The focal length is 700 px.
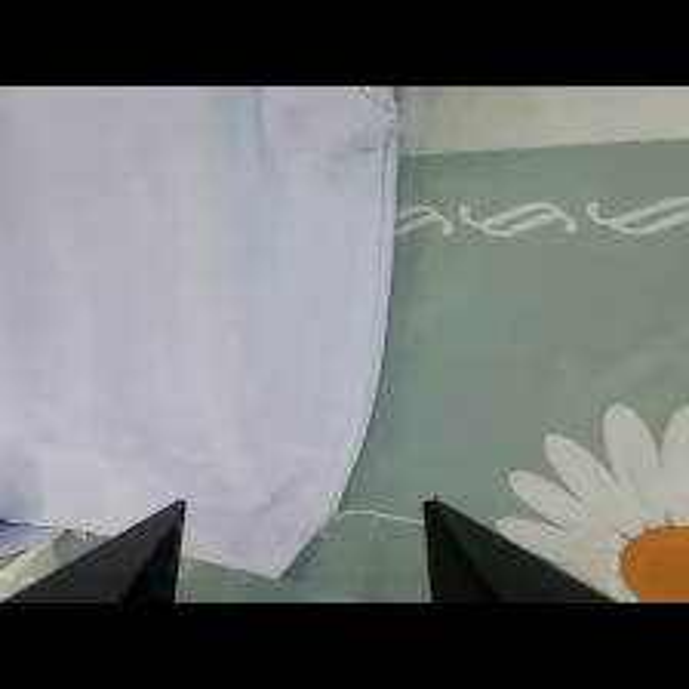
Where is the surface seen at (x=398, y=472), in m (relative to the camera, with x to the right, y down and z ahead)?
(0.039, 0.035, 0.275)

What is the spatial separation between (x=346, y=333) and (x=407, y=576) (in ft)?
0.370

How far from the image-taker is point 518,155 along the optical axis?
0.652 feet

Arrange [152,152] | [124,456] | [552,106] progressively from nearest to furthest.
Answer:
[552,106], [152,152], [124,456]

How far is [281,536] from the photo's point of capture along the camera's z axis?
0.324 metres

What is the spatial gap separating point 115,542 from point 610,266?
0.154 meters

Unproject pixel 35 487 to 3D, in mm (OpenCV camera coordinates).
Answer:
(-141, 56, 377)

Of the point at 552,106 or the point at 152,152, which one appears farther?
the point at 152,152

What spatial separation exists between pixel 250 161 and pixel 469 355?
99mm

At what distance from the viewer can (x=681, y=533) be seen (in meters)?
0.230

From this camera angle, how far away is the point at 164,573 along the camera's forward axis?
0.563ft

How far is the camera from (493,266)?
0.218 m

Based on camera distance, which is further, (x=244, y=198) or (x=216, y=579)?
(x=216, y=579)

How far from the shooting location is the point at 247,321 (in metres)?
0.276

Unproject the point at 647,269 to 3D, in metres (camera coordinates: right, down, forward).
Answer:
(0.097, -0.032, 0.197)

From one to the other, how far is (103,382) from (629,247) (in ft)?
0.762

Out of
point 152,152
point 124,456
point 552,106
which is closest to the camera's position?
point 552,106

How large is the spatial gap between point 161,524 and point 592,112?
153mm

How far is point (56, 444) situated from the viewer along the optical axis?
1.197 feet

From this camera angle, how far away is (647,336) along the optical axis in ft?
0.677

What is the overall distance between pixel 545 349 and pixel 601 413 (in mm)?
27

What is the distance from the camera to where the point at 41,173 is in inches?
11.31
